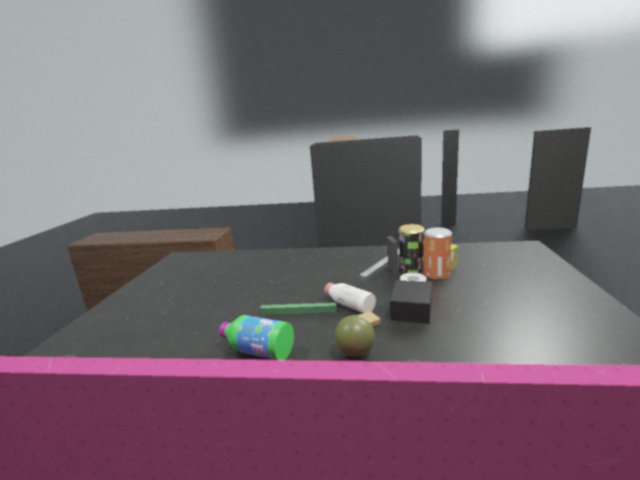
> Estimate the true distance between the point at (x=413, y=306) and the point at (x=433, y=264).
Roughly 0.218 m
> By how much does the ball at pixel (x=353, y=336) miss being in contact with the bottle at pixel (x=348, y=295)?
Roughly 0.092 m
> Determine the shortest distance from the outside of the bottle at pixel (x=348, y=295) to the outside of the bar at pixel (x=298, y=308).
Roughly 0.011 m
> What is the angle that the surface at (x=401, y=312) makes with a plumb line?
Roughly 0 degrees
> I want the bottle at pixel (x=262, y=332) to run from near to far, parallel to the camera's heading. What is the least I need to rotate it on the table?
Roughly 65 degrees
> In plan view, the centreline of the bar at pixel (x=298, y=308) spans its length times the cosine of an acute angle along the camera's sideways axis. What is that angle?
Roughly 4 degrees
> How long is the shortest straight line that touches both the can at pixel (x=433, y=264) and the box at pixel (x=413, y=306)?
Roughly 0.111 m
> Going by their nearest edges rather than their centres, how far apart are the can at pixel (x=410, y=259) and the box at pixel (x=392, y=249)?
Roughly 0.010 m
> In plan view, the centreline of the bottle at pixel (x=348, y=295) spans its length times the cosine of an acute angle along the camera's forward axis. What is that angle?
Roughly 43 degrees
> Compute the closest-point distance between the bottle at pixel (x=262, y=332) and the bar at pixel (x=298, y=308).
Roughly 0.099 m
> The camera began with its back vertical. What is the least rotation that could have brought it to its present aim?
Roughly 18 degrees
